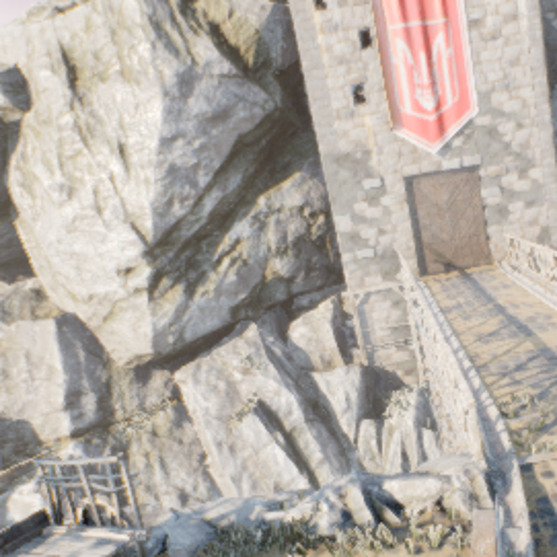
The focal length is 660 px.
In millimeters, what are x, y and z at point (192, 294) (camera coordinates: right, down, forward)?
(-3180, 807, 27433)

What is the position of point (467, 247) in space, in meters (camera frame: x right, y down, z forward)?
(7.77, -1.24, 26.30)

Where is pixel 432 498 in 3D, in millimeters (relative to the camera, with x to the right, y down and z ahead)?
(2059, 2952, 8318)

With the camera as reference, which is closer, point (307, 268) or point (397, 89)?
point (397, 89)

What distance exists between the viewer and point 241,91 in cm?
2753

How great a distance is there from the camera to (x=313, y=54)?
84.9ft

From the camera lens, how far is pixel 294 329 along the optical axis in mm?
28301

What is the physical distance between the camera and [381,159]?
26090 millimetres

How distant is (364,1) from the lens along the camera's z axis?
2533 cm

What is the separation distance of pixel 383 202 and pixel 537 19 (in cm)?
878

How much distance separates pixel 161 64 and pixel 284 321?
1078 cm

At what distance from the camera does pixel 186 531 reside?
9.28 metres

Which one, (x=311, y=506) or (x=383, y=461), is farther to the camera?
(x=383, y=461)

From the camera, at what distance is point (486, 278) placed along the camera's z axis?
2325 cm

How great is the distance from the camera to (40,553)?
8.23 m

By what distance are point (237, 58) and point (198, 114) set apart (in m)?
2.94

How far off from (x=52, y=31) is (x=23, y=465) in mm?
25355

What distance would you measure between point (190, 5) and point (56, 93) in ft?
20.7

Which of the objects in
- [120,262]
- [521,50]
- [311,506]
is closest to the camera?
[311,506]

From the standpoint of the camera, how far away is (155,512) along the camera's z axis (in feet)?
32.6

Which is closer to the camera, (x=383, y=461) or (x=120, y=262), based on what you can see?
(x=383, y=461)

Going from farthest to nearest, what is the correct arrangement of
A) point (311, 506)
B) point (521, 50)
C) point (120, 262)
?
point (120, 262)
point (521, 50)
point (311, 506)

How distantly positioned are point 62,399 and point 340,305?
38.1 ft
